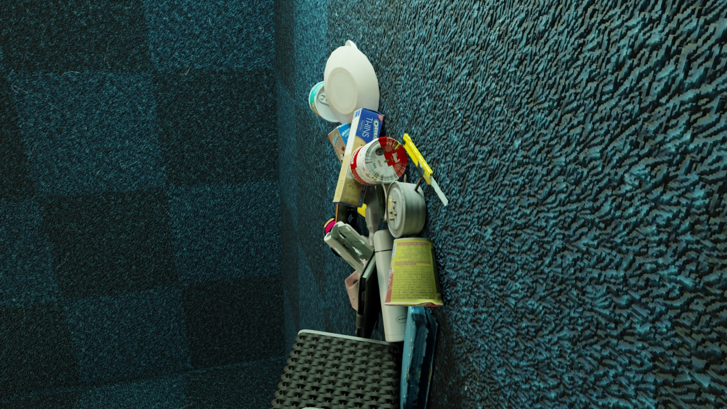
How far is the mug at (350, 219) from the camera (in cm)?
141.0
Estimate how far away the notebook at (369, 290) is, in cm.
114.2
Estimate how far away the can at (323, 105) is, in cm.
133.4
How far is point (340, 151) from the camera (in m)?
1.319
